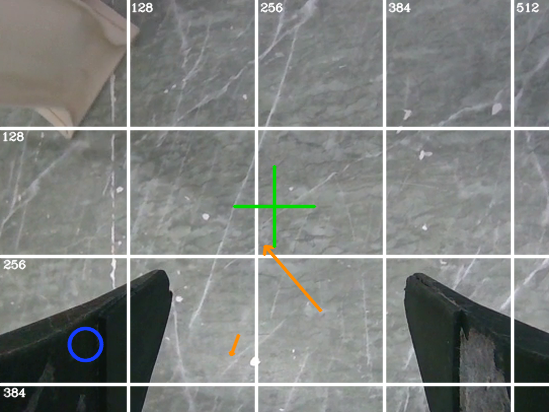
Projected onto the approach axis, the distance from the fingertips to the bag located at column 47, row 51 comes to 32.2 cm.
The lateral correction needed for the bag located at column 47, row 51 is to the left.
